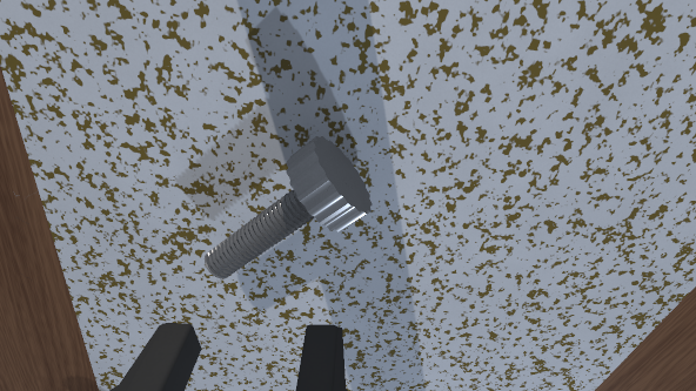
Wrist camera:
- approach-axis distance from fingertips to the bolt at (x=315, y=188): 5.0 cm
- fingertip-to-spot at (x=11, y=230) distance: 17.6 cm
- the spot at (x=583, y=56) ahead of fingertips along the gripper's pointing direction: 8.8 cm
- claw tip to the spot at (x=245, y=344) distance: 14.6 cm
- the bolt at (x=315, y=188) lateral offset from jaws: 1.6 cm to the right
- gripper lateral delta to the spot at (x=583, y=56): 12.0 cm to the right
